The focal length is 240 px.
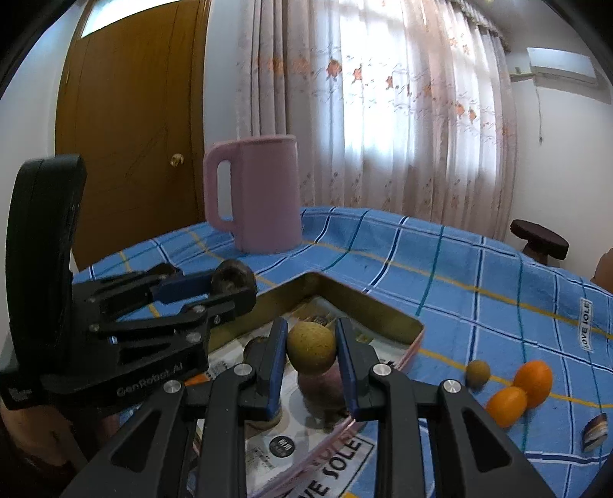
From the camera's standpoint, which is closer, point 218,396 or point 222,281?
point 218,396

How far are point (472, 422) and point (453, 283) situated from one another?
1.037 ft

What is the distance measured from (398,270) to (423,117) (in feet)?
3.98

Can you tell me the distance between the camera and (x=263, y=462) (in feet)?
0.39

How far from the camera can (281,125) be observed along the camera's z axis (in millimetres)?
874

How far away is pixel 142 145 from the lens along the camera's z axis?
28.89 inches

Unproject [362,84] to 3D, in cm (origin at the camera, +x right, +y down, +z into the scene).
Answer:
(26.7, -90.5, 90.7)

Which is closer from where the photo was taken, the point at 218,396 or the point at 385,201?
the point at 218,396

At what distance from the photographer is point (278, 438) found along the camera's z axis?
137 millimetres

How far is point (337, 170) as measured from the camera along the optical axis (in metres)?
1.04

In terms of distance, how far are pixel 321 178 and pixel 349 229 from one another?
699 millimetres

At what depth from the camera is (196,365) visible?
0.09 m

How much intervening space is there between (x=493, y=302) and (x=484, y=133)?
75.11 inches

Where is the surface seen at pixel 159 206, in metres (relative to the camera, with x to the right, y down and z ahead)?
(-0.679, -0.260, 0.893)

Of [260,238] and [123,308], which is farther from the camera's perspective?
[260,238]

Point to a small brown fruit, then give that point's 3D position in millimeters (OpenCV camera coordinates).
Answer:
(477, 371), at (153, 98, 156)

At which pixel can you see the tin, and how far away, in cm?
[367,306], 23.2 cm

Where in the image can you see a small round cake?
(596,428)

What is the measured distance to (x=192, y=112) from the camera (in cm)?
79.9

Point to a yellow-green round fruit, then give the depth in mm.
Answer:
(310, 351), 102 mm

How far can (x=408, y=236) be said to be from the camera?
0.38 meters
